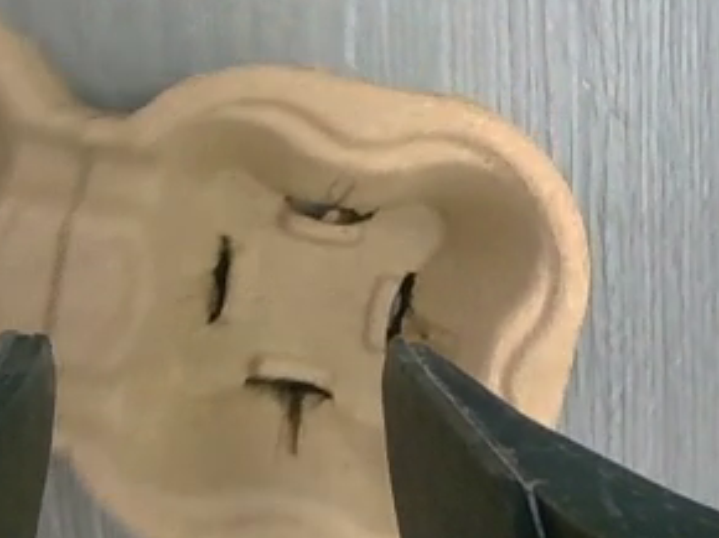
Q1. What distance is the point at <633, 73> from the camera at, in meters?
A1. ~0.265 meters.

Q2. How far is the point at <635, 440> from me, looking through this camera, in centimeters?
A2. ~28.0 centimeters.

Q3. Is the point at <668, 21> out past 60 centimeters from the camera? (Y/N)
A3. N.

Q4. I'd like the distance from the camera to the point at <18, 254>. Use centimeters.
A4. ~18.3 centimeters.

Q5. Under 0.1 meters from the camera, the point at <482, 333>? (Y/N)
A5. N.

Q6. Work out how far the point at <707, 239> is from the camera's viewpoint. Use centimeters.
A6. ~27.3 centimeters.

